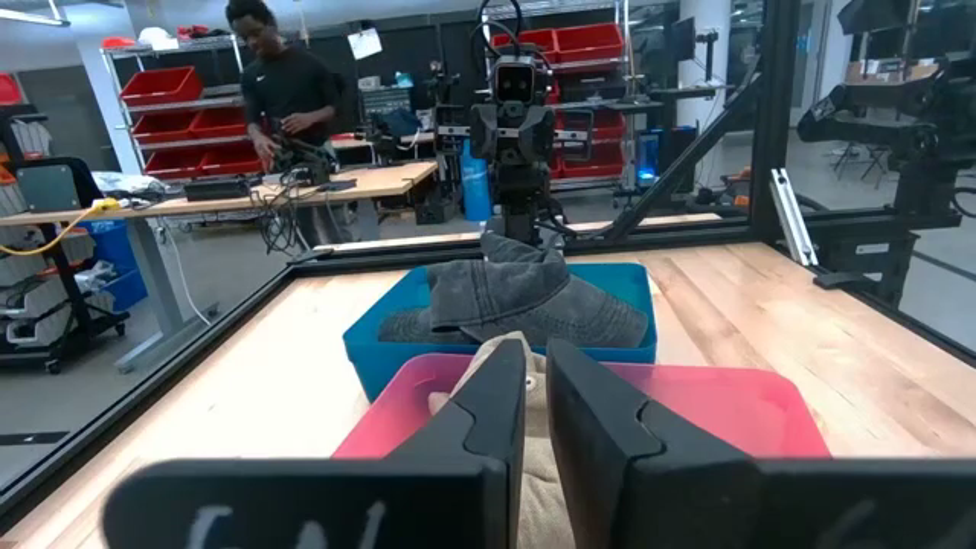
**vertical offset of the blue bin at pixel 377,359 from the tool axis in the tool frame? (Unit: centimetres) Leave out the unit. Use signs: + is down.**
14.8

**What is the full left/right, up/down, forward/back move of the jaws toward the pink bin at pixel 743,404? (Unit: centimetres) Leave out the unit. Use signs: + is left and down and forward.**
-14.4, 12.0, 16.1

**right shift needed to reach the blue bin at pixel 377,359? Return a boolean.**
False

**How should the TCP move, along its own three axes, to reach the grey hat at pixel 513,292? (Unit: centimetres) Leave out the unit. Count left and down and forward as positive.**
-0.5, 8.8, 27.0

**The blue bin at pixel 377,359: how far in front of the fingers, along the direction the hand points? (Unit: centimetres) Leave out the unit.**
26.8

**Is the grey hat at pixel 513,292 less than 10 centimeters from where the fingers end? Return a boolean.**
False

